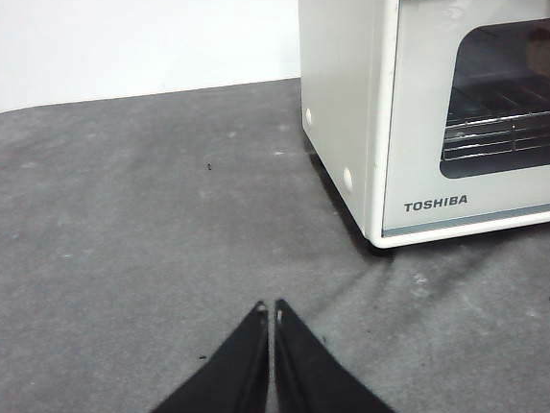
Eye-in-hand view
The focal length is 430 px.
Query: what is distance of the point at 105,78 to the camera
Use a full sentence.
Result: Measured from the camera, the point at 105,78 is 64.9 cm away.
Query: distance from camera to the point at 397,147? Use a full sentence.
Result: The camera sees the point at 397,147 at a depth of 25.1 cm.
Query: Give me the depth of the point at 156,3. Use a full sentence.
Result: The range from the camera to the point at 156,3 is 60.2 cm.
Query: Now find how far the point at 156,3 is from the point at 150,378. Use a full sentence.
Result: A straight line from the point at 150,378 to the point at 156,3 would be 52.6 cm long.
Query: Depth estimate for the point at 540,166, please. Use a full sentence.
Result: As far as I can tell, the point at 540,166 is 27.5 cm from the camera.
